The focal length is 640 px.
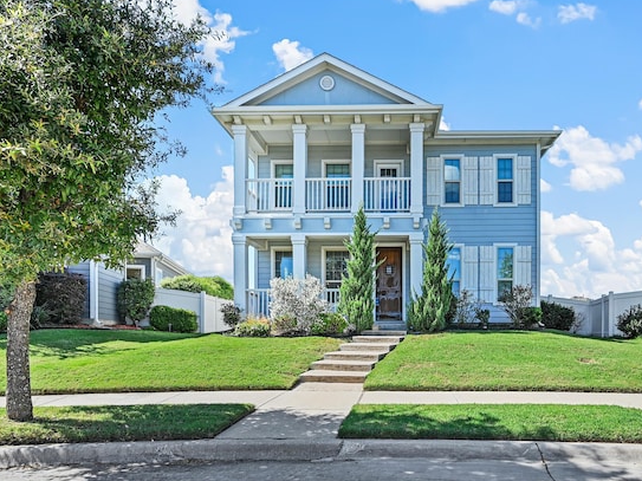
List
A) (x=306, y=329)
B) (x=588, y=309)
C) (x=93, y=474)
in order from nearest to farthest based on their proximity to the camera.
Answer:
(x=93, y=474), (x=306, y=329), (x=588, y=309)

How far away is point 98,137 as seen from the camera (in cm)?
746

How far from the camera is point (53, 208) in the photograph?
699 cm

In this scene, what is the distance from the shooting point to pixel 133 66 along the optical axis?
7.28m

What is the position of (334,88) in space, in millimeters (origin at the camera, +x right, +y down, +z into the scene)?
(374, -4405, 18363)

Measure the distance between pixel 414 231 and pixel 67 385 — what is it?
10.2 meters

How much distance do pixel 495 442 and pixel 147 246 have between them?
21.9 meters

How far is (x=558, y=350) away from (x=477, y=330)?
15.4ft

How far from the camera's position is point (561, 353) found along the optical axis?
12.2 metres

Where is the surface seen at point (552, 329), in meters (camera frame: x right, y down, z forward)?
(7.28, 2.79, 20.14)

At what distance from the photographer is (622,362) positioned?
11631mm

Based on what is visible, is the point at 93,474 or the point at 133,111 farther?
the point at 133,111

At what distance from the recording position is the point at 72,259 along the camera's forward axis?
7.64 m

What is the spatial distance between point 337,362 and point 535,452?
5.94m

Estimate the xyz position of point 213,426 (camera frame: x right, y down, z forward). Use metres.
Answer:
(-1.22, 2.11, 7.18)

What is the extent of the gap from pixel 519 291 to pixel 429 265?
3.82m

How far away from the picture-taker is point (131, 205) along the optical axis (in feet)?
27.9

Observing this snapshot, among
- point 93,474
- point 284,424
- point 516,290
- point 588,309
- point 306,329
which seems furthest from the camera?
point 588,309

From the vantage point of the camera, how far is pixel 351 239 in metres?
16.5

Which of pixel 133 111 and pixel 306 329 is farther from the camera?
pixel 306 329

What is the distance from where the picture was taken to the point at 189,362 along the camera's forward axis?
1183cm

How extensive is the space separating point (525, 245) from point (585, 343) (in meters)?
6.28

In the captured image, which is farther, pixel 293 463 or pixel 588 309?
pixel 588 309
